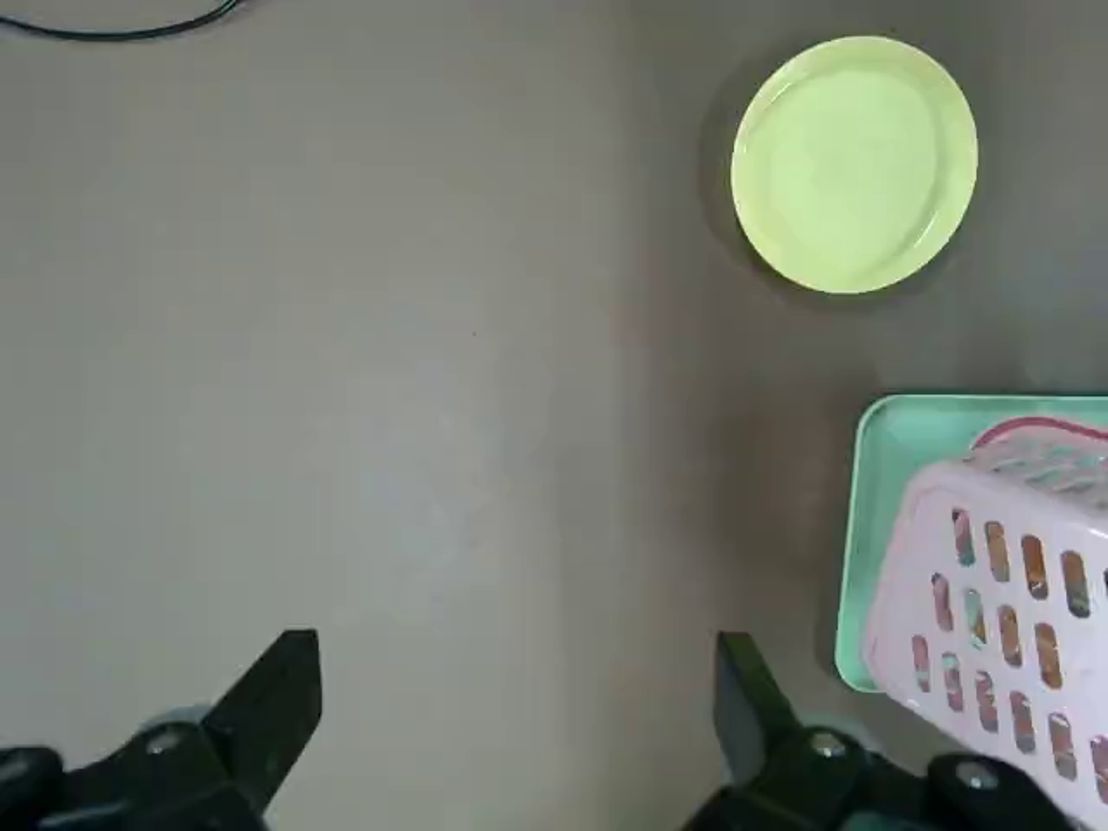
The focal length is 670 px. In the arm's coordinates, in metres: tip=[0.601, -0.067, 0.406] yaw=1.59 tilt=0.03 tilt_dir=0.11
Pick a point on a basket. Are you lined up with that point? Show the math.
Basket: at (987, 627)
Going straight down, the gripper lands at: (553, 408)
Error right in the image ≈ 0.250 m
Error up in the image ≈ -0.101 m
Image right, in the arm's axes = (cos(yaw), sin(yaw)) = (cos(1.59), sin(1.59)) = (-0.019, 1.000)
Image up, in the arm's axes = (-sin(yaw), cos(yaw)) = (-1.000, -0.019)
Move = error right * image right + error up * image up = 0.250 * (-0.019, 1.000) + (-0.101) * (-1.000, -0.019) = (0.096, 0.252) m
Target = tip + move = (0.601, -0.067) + (0.096, 0.252) = (0.697, 0.185) m
Distance to move = sqrt(0.096^2 + 0.252^2) = 0.270 m
Lined up (within 0.02 m)? 0.270 >= 0.02, so no
